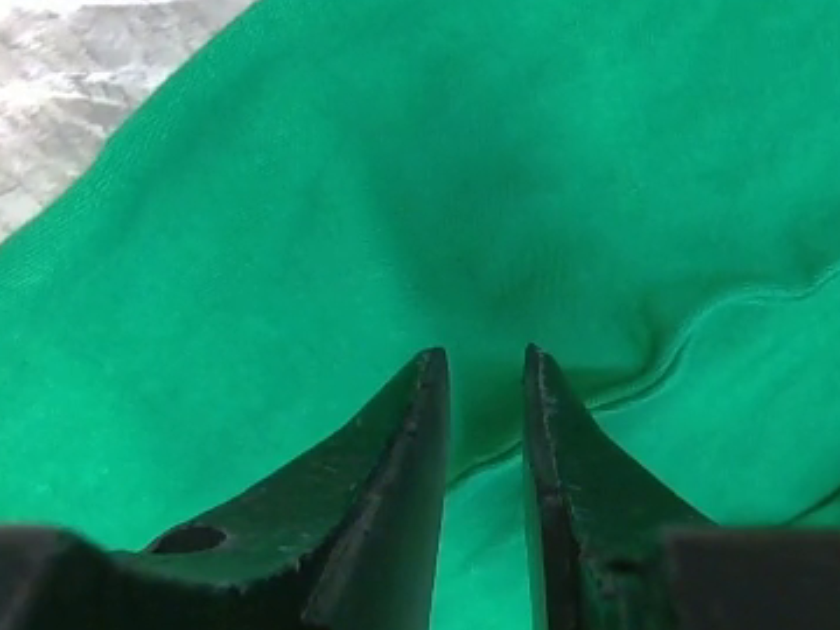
<question>Which direction and how far sideways to align the fingertips with the green cloth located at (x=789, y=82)? Answer in a sentence.</question>
<answer>The left/right displacement of the green cloth relative to the tool tip is 5.0 centimeters to the right.</answer>
<question>Please estimate how far the green cloth lies ahead of the gripper tips along its pointing axis. Answer in a sentence.</question>
<answer>Only counting the approach direction, the green cloth is forward of the fingertip plane by 3.7 centimeters.</answer>
